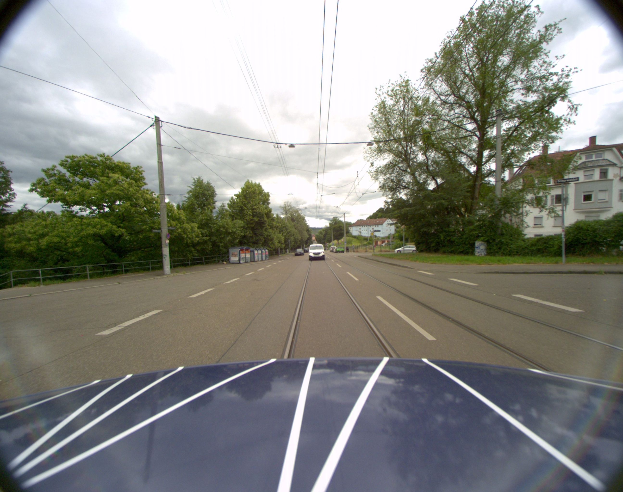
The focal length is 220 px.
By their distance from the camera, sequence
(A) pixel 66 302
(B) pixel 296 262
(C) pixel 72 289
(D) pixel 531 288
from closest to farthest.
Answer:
(D) pixel 531 288 < (A) pixel 66 302 < (C) pixel 72 289 < (B) pixel 296 262

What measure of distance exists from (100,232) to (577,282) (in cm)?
2391

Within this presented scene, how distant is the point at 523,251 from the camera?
14.7 metres

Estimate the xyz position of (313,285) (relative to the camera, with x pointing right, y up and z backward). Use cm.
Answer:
(3, -160, -959)

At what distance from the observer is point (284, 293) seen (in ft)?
25.8

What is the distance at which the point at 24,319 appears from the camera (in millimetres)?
6174

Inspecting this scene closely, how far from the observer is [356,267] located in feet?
53.4

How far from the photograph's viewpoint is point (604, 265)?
1052cm

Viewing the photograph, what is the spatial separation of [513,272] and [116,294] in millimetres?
18142

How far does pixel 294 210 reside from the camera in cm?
6890

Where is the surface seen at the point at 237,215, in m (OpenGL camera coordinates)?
(-10.89, 4.75, -31.78)

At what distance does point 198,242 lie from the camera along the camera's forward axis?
76.5 ft

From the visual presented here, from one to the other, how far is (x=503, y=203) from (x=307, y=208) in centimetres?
2761

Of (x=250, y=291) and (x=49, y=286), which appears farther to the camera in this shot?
(x=49, y=286)

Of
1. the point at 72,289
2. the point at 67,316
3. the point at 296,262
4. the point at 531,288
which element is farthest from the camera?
the point at 296,262

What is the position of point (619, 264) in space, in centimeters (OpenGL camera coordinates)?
(1443, -77, -1029)

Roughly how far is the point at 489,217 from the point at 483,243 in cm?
236

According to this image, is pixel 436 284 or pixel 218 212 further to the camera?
pixel 218 212

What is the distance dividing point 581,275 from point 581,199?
45483 mm

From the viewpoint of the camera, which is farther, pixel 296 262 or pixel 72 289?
pixel 296 262

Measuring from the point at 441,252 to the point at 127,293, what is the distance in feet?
75.9

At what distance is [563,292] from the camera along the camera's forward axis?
22.2ft

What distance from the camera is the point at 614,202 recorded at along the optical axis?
29893mm
